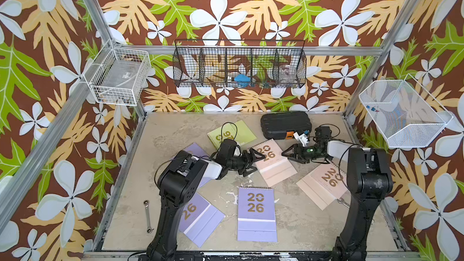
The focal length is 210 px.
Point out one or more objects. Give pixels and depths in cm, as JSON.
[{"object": "small silver wrench", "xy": [146, 202], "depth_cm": 90.2}]
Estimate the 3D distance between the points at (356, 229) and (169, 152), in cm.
83.3
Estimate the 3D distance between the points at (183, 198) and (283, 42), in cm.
77.3
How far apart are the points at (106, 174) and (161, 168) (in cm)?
52.8
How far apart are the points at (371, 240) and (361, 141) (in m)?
0.520
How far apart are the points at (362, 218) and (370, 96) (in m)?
0.705
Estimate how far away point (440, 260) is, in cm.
69.4
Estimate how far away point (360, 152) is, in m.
0.591
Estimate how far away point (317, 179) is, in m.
0.962
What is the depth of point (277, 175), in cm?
98.2
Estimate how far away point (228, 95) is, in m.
1.188
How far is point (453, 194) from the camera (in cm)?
64.6
